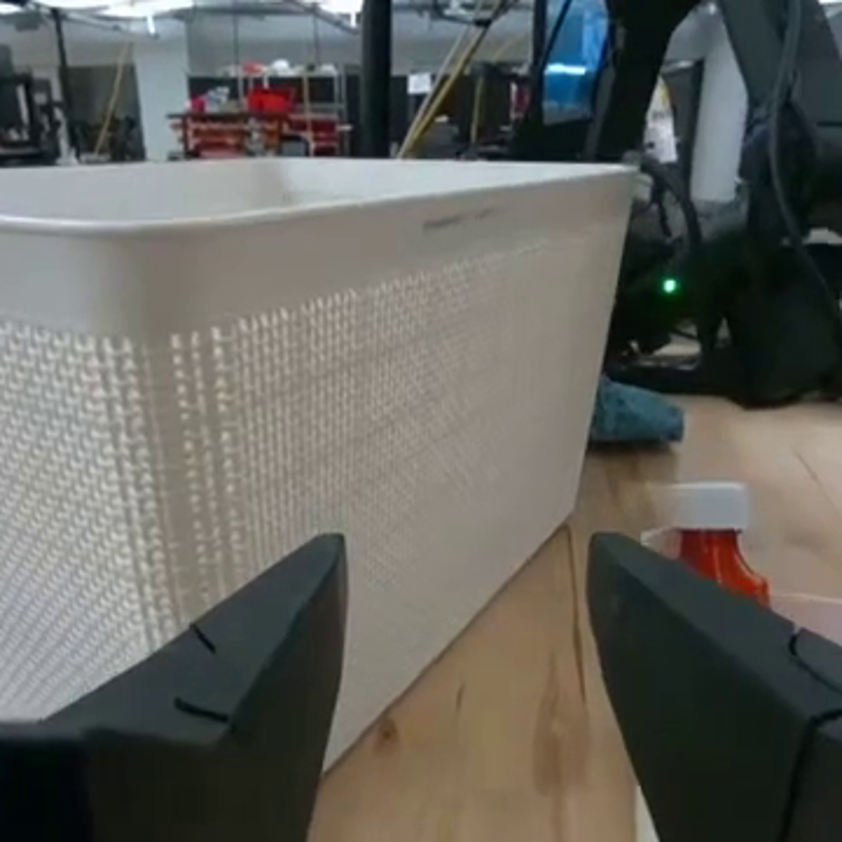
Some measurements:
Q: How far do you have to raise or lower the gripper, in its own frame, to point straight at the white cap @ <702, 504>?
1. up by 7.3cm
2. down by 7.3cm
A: 2
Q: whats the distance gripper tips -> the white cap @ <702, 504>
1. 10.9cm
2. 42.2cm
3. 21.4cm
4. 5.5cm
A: 3
